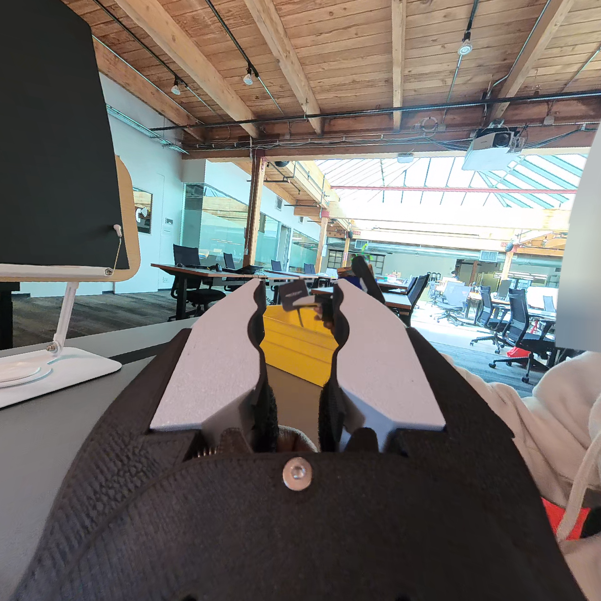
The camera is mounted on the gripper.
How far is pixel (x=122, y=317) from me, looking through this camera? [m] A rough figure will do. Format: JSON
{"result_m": 3.2}
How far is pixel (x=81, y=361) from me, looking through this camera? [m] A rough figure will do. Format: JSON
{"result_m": 0.4}
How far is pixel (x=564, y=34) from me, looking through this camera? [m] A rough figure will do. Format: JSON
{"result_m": 2.4}
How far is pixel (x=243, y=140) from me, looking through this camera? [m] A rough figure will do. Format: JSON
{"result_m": 5.0}
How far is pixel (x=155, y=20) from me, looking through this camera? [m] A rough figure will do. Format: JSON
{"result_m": 2.7}
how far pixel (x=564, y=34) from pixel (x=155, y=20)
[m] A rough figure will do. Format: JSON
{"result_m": 4.1}
